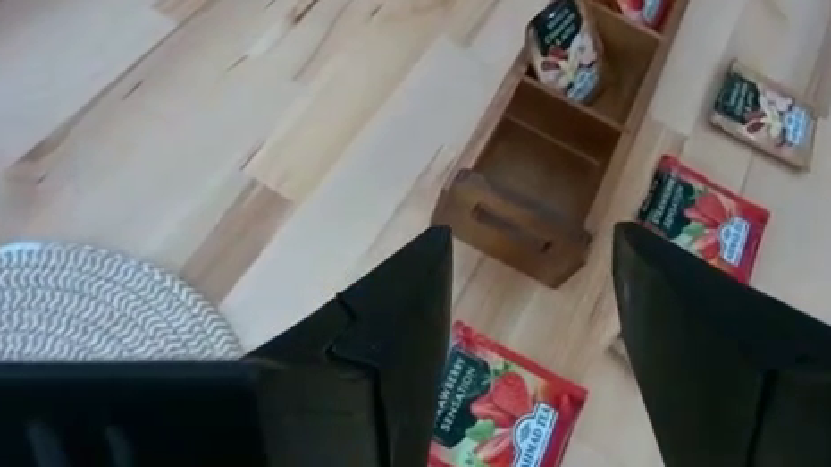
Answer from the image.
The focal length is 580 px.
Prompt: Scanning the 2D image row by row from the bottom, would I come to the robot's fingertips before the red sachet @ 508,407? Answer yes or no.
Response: No.

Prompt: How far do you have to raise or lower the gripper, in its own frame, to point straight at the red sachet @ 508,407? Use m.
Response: Move the gripper 0.16 m down.

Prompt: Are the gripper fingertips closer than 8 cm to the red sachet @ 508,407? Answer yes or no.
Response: No

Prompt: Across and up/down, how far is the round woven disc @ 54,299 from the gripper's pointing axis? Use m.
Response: Move 0.20 m left and 0.10 m down.

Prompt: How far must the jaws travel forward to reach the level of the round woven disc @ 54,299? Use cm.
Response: 12 cm forward.

